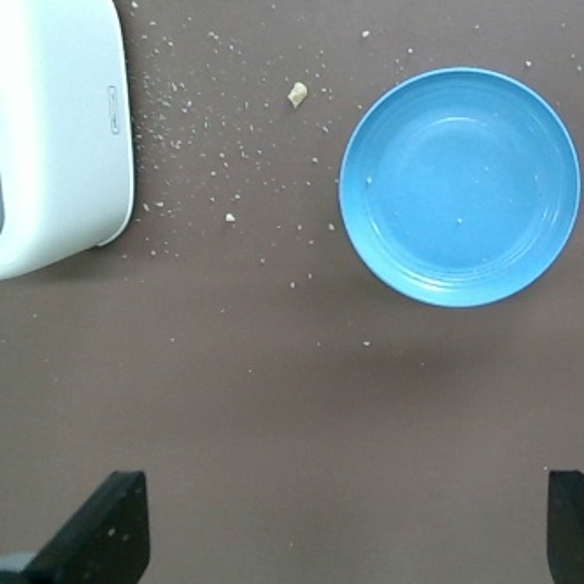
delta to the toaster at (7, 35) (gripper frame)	23 centimeters to the left, 16 centimeters up, 26 centimeters forward
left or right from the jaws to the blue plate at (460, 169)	right
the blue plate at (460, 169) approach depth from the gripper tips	42 centimeters
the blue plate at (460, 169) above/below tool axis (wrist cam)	8 centimeters up
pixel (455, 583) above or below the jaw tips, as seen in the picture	below
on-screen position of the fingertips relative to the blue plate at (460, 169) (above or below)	below
